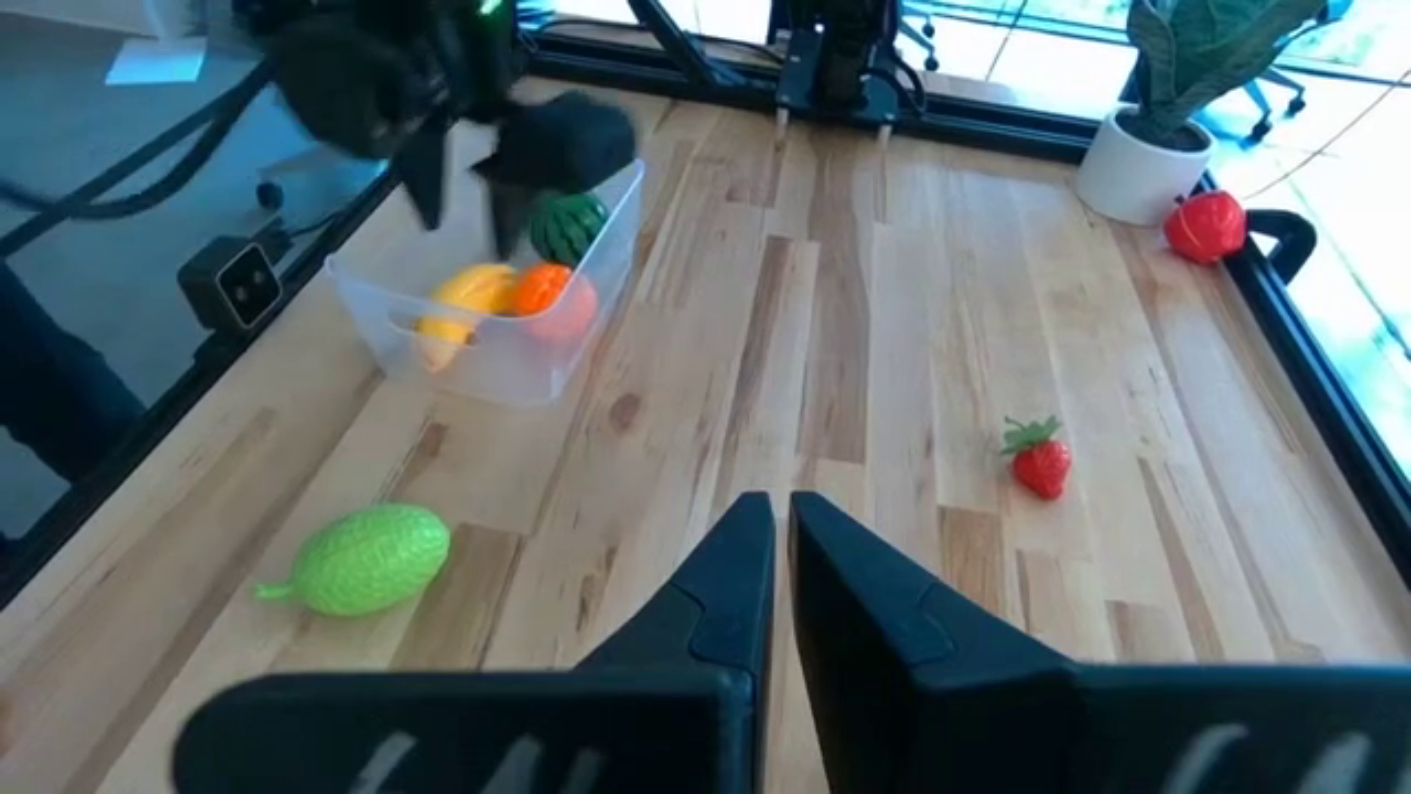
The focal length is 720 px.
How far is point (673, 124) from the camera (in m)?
0.711
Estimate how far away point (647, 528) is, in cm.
39.6
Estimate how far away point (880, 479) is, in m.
0.435
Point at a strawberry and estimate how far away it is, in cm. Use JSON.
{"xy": [1041, 464], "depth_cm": 42.9}
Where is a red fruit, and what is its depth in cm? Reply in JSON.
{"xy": [1202, 228], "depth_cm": 61.4}
